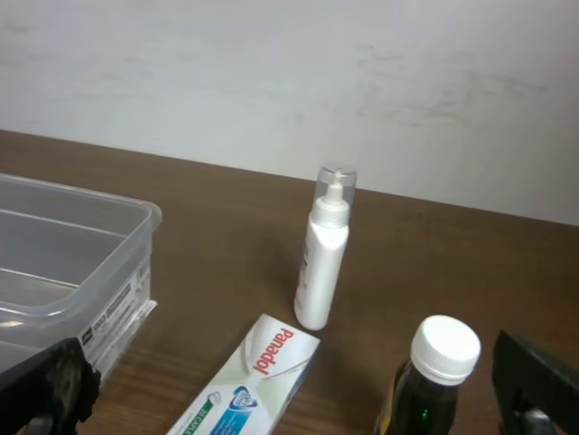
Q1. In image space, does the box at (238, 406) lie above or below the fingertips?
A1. Below

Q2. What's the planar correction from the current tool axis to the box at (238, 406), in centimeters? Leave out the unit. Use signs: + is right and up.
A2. [-2.3, -13.8]

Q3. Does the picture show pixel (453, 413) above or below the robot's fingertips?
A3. Below

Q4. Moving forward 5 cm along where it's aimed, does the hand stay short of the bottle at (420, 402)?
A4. Yep

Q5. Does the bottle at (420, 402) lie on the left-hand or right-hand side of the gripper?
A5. right

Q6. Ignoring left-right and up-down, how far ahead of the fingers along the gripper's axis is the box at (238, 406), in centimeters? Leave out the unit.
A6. 10.0

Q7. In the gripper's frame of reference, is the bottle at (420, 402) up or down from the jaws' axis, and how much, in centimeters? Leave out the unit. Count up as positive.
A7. -9.7

